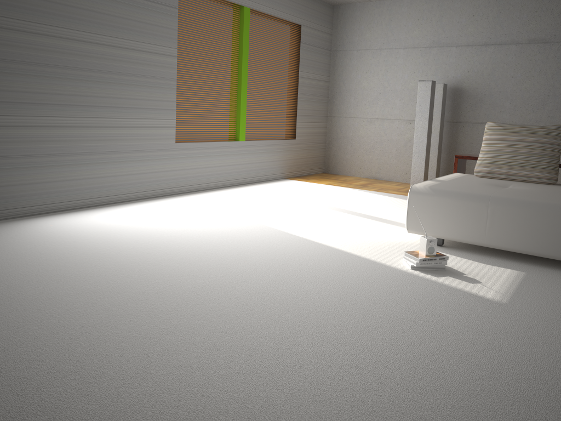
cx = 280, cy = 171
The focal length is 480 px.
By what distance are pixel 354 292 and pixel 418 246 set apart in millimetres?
1408

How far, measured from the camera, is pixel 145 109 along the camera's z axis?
568 centimetres

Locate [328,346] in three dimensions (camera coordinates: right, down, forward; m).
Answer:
(0.23, 0.84, 2.33)

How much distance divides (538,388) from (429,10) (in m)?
7.11

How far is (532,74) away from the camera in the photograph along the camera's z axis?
284 inches

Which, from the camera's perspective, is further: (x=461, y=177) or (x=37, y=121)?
(x=461, y=177)

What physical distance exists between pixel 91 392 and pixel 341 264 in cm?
212

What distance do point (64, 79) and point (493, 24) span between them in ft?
20.3

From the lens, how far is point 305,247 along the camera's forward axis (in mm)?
4039

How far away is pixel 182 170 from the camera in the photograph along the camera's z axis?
628 centimetres

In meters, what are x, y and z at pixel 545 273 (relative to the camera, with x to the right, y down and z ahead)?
(1.99, 0.76, 3.64)

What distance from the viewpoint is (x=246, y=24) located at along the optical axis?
7.01 metres

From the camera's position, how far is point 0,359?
207 centimetres

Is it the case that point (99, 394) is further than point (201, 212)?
No

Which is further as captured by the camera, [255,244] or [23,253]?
[255,244]

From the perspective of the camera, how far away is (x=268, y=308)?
2736mm

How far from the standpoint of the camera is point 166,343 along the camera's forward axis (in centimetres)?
227

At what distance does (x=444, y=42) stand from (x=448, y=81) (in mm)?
649

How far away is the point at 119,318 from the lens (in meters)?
2.53

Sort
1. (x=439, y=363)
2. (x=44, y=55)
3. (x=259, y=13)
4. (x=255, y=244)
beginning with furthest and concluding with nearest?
(x=259, y=13)
(x=44, y=55)
(x=255, y=244)
(x=439, y=363)

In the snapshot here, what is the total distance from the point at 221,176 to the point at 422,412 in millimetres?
5328

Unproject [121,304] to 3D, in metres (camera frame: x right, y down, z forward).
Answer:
(-0.89, 0.74, 2.70)

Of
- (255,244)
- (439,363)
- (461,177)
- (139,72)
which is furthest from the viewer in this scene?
(139,72)
